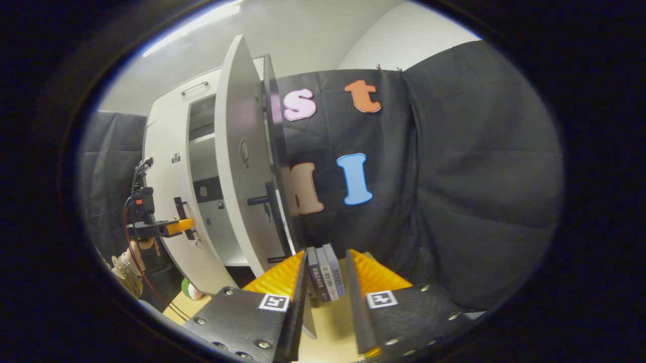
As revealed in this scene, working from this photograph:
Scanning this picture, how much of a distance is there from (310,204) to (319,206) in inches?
1.96

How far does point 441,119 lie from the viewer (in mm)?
576

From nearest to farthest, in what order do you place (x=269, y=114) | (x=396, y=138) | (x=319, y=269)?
(x=269, y=114)
(x=319, y=269)
(x=396, y=138)

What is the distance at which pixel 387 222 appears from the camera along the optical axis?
886 mm

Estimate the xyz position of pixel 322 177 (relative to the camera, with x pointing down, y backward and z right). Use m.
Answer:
(-0.051, -0.861, -0.010)

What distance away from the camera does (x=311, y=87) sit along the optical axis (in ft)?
2.873

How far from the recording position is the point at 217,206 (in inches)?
26.89

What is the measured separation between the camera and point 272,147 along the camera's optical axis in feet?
1.115

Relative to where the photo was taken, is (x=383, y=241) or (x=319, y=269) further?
(x=383, y=241)

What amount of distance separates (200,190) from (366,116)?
1028 millimetres

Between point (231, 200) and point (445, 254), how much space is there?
0.935m

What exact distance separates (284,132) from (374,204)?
27.32 inches

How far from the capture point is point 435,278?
2.111 ft

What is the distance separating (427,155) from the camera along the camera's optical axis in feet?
2.346

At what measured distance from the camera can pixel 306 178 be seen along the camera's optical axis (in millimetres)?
857

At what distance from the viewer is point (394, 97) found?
2.555 ft

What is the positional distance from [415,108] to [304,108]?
0.666 m

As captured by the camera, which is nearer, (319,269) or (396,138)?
(319,269)

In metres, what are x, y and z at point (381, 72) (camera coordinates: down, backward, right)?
(-0.897, -0.810, 0.399)

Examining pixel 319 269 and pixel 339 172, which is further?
pixel 339 172

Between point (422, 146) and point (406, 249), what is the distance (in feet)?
2.396

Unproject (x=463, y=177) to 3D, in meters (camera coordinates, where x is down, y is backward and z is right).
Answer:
(-0.039, -0.504, 0.600)

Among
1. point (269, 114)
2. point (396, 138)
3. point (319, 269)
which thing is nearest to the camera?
point (269, 114)
